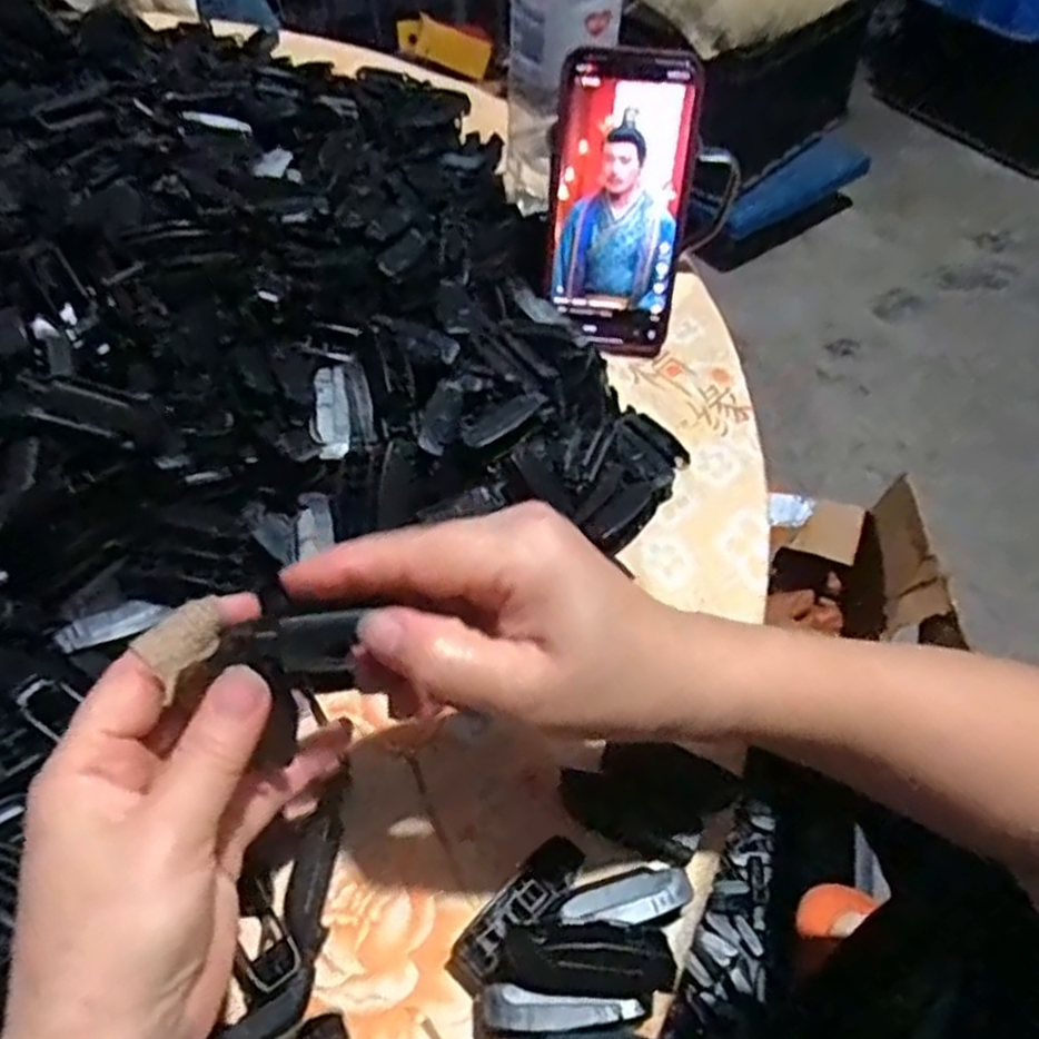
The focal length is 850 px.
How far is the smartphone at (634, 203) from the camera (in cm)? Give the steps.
Edges: (640, 47), (600, 348)
Actual span parallel to the image plane ≈ 17.4 cm
Apparent span = √((640 − 600)² + (348 − 47)²) = 304 px
Depth = focal length × actual span ÷ apparent span = 850 × 17.4 ÷ 304 = 48.7 cm
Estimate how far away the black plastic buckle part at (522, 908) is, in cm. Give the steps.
Edges: (574, 843), (455, 980)
Actual span parallel to the image plane ≈ 6.5 cm
Apparent span = √((574 − 455)² + (980 − 843)²) = 181 px
Depth = focal length × actual span ÷ apparent span = 850 × 6.5 ÷ 181 = 30.5 cm
